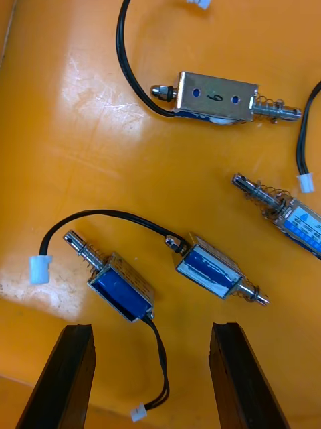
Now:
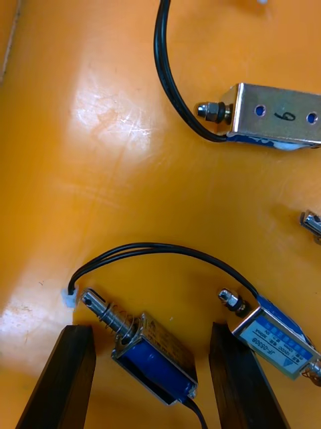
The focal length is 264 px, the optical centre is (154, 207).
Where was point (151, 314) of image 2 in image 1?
[120, 254]
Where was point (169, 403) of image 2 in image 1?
[132, 320]
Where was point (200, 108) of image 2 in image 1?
[154, 89]
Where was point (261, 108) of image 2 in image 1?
[197, 90]
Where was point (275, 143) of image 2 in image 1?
[211, 118]
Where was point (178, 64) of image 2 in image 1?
[141, 54]
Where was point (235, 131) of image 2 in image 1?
[178, 107]
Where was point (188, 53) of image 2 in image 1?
[149, 45]
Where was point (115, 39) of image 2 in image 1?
[91, 32]
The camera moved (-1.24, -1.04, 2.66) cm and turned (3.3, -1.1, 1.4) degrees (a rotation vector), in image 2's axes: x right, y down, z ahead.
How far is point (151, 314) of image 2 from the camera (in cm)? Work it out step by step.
In image 1: (120, 254)
Lens distortion: small
Without the rotation = (120, 254) rotated by (-3.3, 1.1, -1.4) degrees = (126, 271)
Shift in y = 271 − 314 = -43 px
Pixels from centre = 271 − 207 = 64 px
Depth = (focal length × move down − pixels from centre × move ahead) / shift = (264 × (-1.04) − 64 × 2.66) / (-43) = (-274.56 − 170.24) / (-43) = -444.8 / (-43) = 10.3 cm
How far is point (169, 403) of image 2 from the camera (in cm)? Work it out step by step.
In image 1: (132, 320)
Lens distortion: small
Without the rotation = (132, 320) rotated by (-3.3, 1.1, -1.4) degrees = (140, 339)
Shift in y = 339 − 403 = -64 px
Pixels from centre = 339 − 207 = 132 px
Depth = (focal length × move down − pixels from centre × move ahead) / shift = (264 × (-1.04) − 132 × 2.66) / (-64) = (-274.56 − 351.12) / (-64) = -625.68 / (-64) = 9.8 cm
